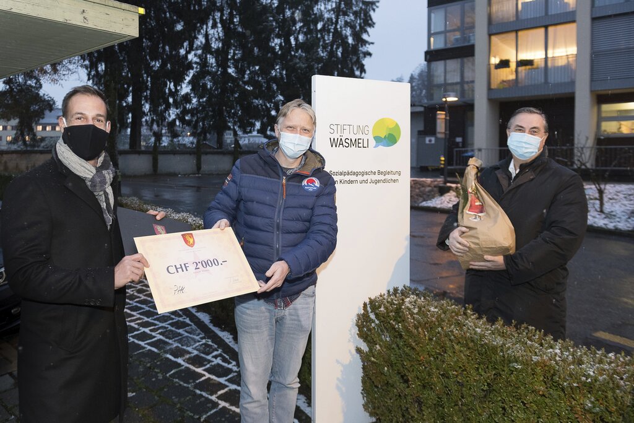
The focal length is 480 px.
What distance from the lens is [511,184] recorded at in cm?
314

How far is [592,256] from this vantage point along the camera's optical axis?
10.7 m

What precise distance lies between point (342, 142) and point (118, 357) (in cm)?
198

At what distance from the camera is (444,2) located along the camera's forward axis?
3186 centimetres

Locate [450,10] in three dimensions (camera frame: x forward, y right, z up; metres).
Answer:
(31.95, 8.79, 13.26)

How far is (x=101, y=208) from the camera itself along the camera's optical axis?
2426 mm

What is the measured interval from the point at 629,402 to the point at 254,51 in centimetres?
3959

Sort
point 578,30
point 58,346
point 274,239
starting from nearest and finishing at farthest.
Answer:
point 58,346, point 274,239, point 578,30

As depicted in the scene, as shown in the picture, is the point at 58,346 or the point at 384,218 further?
the point at 384,218

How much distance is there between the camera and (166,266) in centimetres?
242

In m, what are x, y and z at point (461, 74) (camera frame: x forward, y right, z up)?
(31.97, 9.53, 9.06)

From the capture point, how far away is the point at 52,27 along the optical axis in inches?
126

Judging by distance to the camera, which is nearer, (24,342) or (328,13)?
(24,342)

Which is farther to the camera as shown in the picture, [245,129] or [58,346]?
[245,129]

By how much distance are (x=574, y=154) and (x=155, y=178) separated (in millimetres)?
27698

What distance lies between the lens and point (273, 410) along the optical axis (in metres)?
3.12

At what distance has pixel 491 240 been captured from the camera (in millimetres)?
2875

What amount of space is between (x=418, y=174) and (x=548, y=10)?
40.0 feet

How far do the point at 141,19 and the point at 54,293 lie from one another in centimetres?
2876

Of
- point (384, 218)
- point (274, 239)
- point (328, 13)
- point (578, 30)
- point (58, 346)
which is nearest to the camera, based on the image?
point (58, 346)

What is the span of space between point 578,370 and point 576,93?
1038 inches

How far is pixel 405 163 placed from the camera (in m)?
3.84

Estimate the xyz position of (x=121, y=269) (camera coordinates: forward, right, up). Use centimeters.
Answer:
(224, -90, -27)
